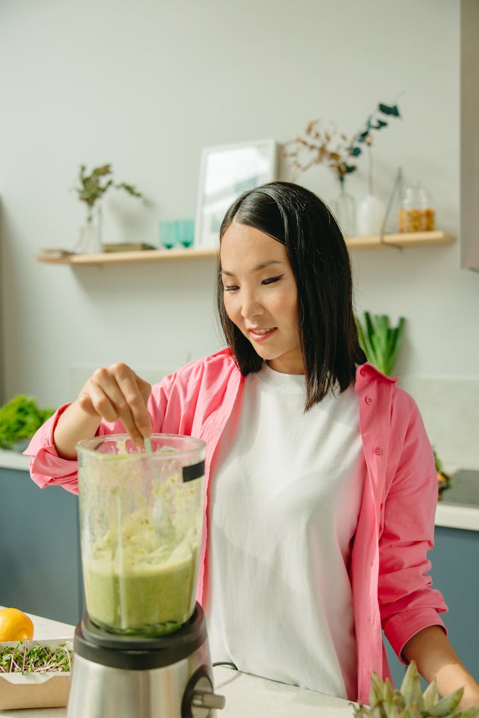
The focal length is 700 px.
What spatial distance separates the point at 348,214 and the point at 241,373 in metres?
1.49

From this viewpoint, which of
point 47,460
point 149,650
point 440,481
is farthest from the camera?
point 440,481

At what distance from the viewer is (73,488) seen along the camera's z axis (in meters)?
1.21

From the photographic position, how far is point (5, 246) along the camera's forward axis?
3.57 metres

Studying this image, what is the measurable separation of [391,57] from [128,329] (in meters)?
1.58

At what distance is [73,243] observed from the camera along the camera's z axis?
11.0ft

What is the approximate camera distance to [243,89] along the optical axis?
288cm

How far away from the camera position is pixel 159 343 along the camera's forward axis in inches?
123

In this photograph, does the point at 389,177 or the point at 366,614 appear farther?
the point at 389,177

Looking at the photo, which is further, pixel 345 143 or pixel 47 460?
pixel 345 143

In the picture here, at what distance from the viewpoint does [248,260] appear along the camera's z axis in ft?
3.58

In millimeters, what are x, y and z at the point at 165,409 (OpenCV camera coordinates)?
(-136, 92, 1290)

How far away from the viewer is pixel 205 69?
9.73ft

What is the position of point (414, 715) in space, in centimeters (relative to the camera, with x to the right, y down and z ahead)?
(17, 35, 68)

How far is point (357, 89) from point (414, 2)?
0.35 meters

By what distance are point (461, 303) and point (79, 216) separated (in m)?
1.81

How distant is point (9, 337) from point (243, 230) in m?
2.73

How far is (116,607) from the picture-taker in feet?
2.48

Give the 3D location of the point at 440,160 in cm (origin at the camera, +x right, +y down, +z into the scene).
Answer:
(71, -71, 250)

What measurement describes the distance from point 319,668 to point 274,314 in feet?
1.81

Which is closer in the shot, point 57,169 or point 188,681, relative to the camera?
point 188,681

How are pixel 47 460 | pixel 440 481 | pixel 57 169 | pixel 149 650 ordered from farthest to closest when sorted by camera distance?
pixel 57 169 → pixel 440 481 → pixel 47 460 → pixel 149 650

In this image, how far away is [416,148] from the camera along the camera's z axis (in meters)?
2.54
